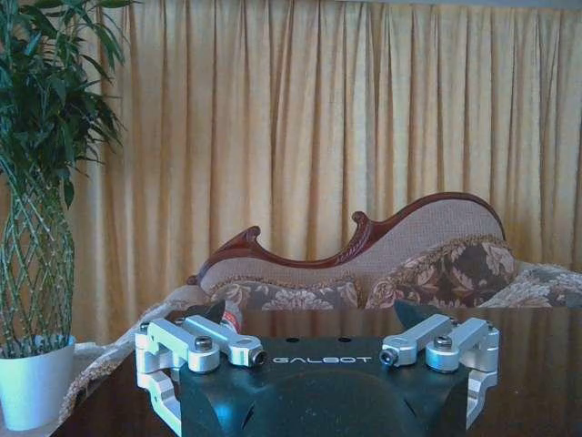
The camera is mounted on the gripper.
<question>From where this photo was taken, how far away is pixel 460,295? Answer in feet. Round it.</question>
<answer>5 ft</answer>
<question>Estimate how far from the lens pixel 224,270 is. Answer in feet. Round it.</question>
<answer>6 ft</answer>
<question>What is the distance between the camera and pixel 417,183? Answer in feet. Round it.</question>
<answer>8 ft</answer>
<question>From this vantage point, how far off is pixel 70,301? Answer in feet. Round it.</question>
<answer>6 ft</answer>
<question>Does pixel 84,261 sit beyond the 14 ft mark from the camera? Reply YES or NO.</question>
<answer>NO</answer>
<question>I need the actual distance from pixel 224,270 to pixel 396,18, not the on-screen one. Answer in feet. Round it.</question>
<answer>7 ft</answer>
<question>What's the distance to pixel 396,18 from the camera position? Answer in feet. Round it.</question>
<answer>8 ft</answer>
